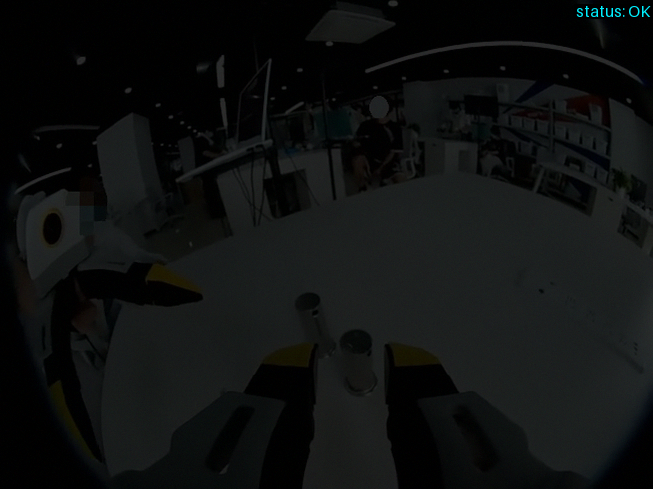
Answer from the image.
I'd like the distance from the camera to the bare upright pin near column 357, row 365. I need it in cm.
11.6

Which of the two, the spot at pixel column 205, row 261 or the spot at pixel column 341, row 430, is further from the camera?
spot at pixel column 205, row 261

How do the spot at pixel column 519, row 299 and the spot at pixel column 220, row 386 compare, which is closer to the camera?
spot at pixel column 220, row 386

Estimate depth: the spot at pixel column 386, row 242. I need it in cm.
33.5

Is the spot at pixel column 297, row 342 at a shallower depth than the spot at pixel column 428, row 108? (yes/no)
Yes.

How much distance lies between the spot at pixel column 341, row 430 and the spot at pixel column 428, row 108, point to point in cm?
595.2

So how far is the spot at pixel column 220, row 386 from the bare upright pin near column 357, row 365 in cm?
13.7

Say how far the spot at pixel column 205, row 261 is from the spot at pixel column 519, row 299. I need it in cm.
50.1

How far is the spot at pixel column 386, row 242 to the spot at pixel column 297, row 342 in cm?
20.8

